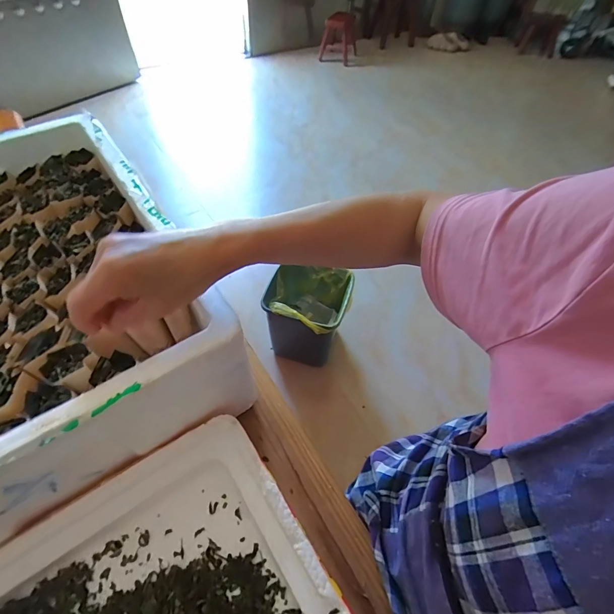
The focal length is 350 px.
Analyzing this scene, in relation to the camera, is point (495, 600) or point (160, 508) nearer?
point (495, 600)

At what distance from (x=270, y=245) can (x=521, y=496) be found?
23.6 centimetres

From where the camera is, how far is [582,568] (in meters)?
0.163

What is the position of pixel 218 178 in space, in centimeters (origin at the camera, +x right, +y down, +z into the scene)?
(-45.9, -66.8, 180.7)

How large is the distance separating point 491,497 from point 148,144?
6.324 ft

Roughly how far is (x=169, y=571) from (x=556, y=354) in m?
0.350

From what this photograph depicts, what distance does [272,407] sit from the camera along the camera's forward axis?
0.428 metres

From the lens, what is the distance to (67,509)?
1.018ft

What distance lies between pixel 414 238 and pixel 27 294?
1.299 feet

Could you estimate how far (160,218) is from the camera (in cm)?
37.7

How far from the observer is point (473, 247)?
0.261 m

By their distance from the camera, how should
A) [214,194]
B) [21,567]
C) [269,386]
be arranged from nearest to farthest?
1. [21,567]
2. [269,386]
3. [214,194]

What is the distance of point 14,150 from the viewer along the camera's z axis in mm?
473

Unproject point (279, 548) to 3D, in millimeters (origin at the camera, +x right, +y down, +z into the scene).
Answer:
(-24, 210, 304)

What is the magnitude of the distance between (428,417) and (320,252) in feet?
2.866

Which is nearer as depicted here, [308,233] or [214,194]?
[308,233]

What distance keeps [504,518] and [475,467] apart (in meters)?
0.037

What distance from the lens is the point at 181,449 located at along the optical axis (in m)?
0.342

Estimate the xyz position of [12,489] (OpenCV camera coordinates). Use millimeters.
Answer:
(-220, 137, 261)

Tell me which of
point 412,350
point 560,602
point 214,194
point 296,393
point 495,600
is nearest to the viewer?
point 560,602

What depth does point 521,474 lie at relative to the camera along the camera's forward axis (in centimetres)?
19.6

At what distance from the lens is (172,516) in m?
0.332

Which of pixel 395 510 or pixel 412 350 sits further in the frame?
pixel 412 350
